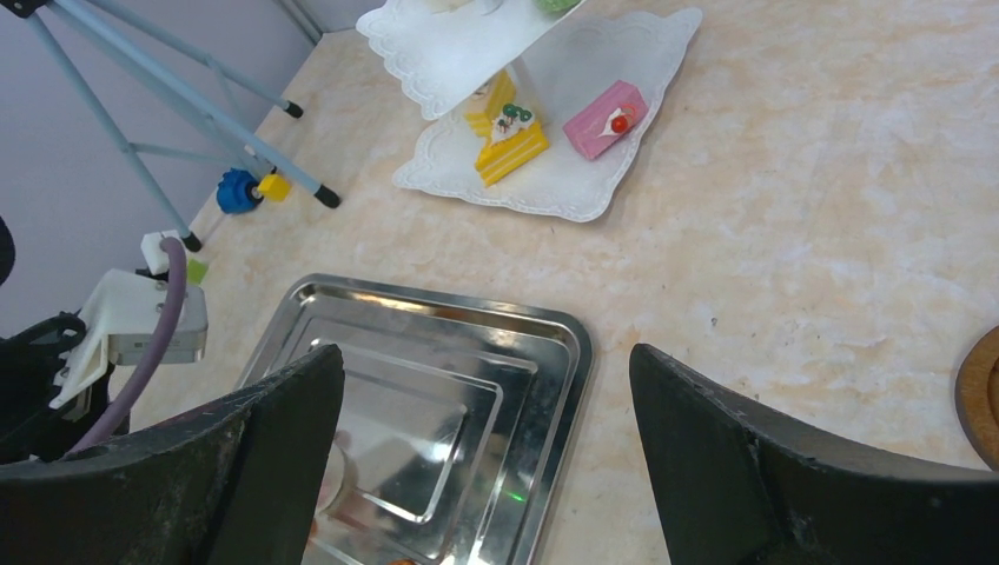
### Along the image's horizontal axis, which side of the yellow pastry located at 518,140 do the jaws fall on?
left

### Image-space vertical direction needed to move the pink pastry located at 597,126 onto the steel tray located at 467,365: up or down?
down

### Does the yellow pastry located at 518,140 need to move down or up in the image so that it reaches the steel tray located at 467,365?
down

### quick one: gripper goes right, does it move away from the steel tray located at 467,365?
yes

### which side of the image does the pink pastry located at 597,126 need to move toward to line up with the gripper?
left

